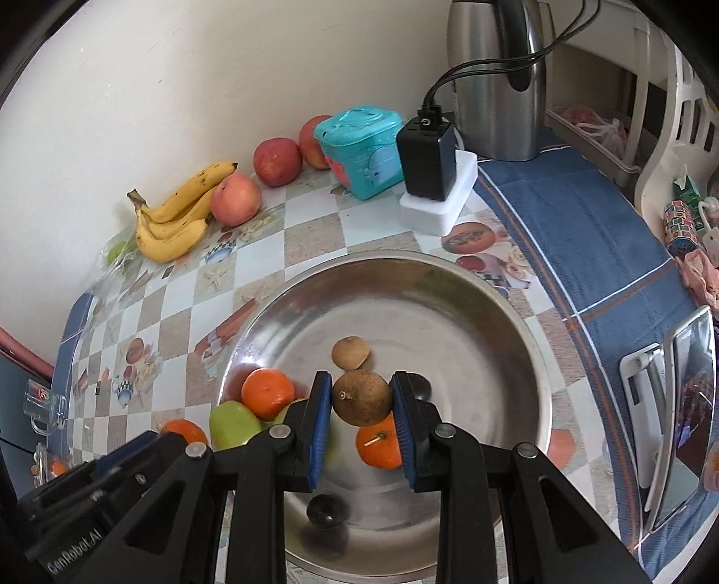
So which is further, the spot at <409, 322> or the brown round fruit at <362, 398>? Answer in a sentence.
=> For the spot at <409, 322> versus the brown round fruit at <362, 398>, the deeper object is the spot at <409, 322>.
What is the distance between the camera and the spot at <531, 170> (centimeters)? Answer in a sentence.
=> From the lens, the spot at <531, 170> is about 25.7 centimeters away.
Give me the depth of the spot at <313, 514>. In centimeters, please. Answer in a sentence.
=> Seen from the camera, the spot at <313, 514> lies at a depth of 14.0 centimeters.
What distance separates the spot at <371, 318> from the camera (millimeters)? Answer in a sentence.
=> From the lens, the spot at <371, 318> is about 220 millimeters away.
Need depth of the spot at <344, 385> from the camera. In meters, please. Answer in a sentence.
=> The spot at <344, 385> is at a depth of 0.111 meters.
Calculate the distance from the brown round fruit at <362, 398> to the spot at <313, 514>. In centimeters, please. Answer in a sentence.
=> Taking depth into account, the brown round fruit at <362, 398> and the spot at <313, 514> are 10.7 centimeters apart.
